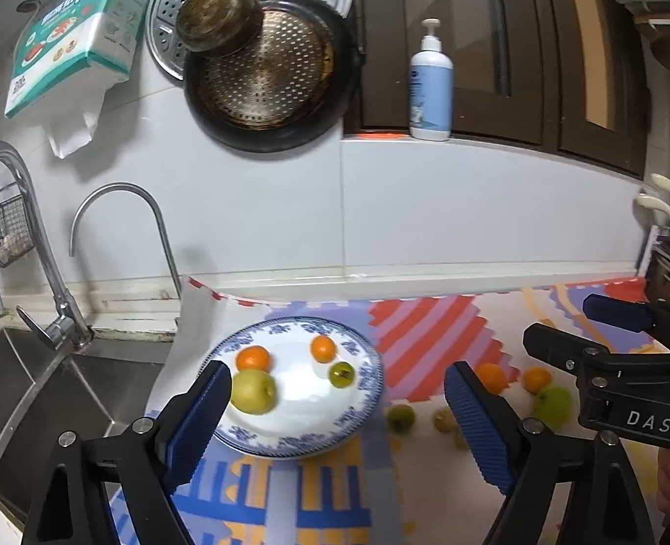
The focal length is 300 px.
<question>Estimate depth: the surface at 105,238. Tell me briefly.</question>
<answer>Depth: 42.1 cm.</answer>
<question>Can you tell how far the surface at 277,246 is from the camera? Tell me briefly.</question>
<answer>The depth is 44.1 cm.</answer>
<question>How far off is the surface at 355,227 from the surface at 511,223? Tell me briefly.</question>
<answer>Straight line: 25.8 cm.</answer>
<question>Depth of the surface at 387,195 from the viewer? Tell me briefly.</question>
<answer>The camera is 40.8 cm from the surface at 387,195.</answer>
<question>Estimate how far from the lens the surface at 114,119 is. Tell me briefly.</question>
<answer>32.9 cm, roughly.</answer>
